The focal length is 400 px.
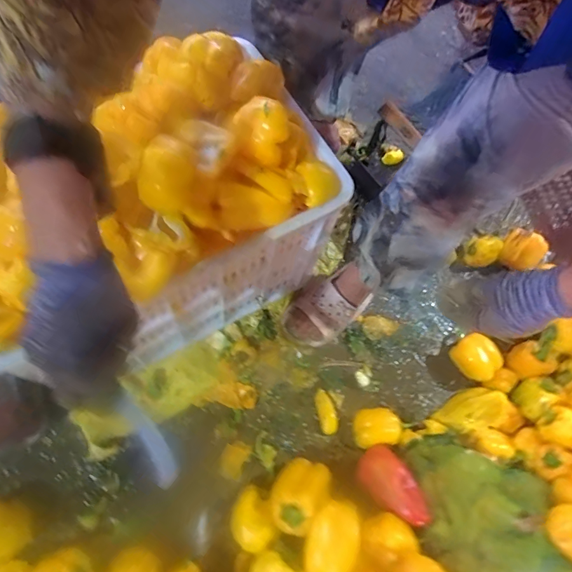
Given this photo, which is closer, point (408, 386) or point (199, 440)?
point (199, 440)

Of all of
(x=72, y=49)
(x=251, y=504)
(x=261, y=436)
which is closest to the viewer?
(x=72, y=49)

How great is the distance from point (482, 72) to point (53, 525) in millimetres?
844

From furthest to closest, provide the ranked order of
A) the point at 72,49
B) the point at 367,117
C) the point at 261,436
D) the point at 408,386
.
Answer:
the point at 367,117
the point at 408,386
the point at 261,436
the point at 72,49

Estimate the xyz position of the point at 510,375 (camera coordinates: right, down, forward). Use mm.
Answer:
(423, 171, 779)

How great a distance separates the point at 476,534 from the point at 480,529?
0.035 ft

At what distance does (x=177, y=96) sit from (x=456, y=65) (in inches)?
23.67

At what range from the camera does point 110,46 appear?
0.927 feet

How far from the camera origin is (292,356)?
76.9 cm

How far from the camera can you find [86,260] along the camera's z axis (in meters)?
0.271

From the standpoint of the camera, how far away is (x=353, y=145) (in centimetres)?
94.4

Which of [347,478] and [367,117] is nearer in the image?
[347,478]

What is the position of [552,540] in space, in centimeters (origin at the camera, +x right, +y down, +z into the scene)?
(37.8, 36.3, 58.4)

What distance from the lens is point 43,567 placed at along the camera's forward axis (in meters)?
0.548

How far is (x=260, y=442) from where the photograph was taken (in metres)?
0.708

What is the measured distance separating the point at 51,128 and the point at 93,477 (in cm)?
59.1

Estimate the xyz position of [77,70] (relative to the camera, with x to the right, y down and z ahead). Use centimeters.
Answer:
(-13.6, -14.0, 26.1)

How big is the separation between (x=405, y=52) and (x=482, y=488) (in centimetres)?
91.9

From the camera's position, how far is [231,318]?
732 mm

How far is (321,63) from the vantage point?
0.647 metres

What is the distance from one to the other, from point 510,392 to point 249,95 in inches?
27.77

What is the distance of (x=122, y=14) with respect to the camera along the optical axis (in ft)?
0.927
